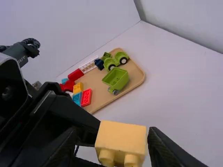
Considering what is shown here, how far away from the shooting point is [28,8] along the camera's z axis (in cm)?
54.2

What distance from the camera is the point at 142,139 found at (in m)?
0.088

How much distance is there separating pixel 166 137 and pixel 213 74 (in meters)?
0.320

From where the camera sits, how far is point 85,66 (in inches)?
22.88

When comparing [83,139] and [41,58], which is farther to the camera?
[41,58]

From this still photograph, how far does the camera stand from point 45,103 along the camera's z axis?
12.3 centimetres

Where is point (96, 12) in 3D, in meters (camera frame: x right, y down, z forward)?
(-0.073, -0.330, 0.620)

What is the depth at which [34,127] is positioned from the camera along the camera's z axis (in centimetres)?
10.4

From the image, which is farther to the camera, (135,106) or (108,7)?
(108,7)

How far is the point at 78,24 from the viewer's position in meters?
0.628

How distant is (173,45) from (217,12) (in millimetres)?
145

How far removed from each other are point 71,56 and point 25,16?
0.805 ft

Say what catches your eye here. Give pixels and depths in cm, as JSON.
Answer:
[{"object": "block", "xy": [121, 137], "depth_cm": 8.9}]

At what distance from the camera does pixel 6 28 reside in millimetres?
560

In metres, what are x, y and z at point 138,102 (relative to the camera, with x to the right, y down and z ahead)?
(0.069, 0.046, 0.363)

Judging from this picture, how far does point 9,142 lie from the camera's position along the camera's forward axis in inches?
3.91

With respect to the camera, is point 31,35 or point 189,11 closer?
point 189,11

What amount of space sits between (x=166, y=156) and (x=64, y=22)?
26.42 inches
